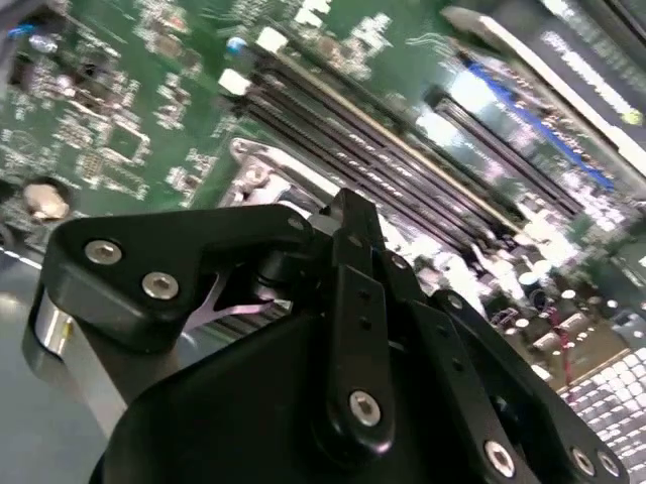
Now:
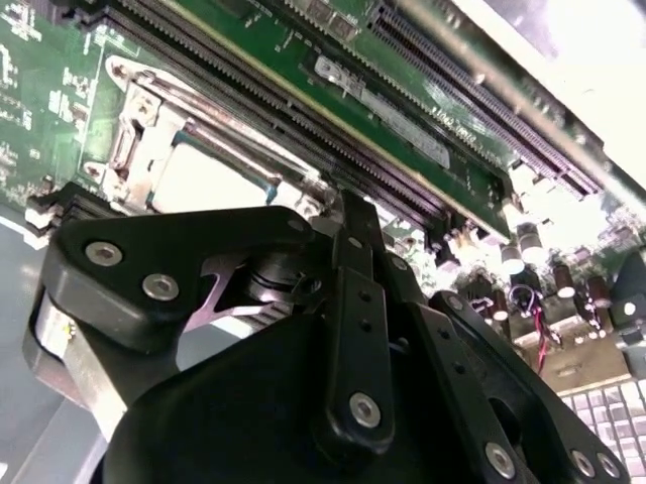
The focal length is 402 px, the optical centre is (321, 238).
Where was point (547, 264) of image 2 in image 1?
[548, 276]
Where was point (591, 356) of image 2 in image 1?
[595, 343]
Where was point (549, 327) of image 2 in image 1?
[559, 325]
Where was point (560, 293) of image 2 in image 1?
[564, 295]
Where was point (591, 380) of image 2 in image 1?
[601, 361]
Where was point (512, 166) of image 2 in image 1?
[521, 201]
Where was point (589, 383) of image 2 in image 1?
[600, 364]
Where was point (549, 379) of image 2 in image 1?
[568, 369]
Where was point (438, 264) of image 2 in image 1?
[479, 278]
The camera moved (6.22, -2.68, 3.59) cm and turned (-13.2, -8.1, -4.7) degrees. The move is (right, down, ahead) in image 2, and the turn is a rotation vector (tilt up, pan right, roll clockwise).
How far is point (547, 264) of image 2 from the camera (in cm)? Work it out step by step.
Match in image 1: (548, 276)
Lens distortion: small
Corrected for the turn = (548, 276) rotated by (13.2, 8.1, 4.7) degrees = (629, 205)
Disparity in x = 629 - 547 = 82 px
Pixels from centre = 629 - 321 = 308 px
Depth = (focal length * move right - pixels from centre * move ahead) / disparity = (402 * 6.22 - 308 * 3.59) / 82 = (2500.44 - 1105.72) / 82 = 1394.72 / 82 = 17.0 cm
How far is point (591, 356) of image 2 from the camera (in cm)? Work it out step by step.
Match in image 1: (595, 343)
Lens distortion: small
Corrected for the turn = (595, 343) rotated by (13.2, 8.1, 4.7) degrees = (667, 280)
Disparity in x = 667 - 591 = 76 px
Pixels from centre = 667 - 321 = 346 px
Depth = (focal length * move right - pixels from centre * move ahead) / disparity = (402 * 6.22 - 346 * 3.59) / 76 = (2500.44 - 1242.14) / 76 = 1258.3 / 76 = 16.6 cm
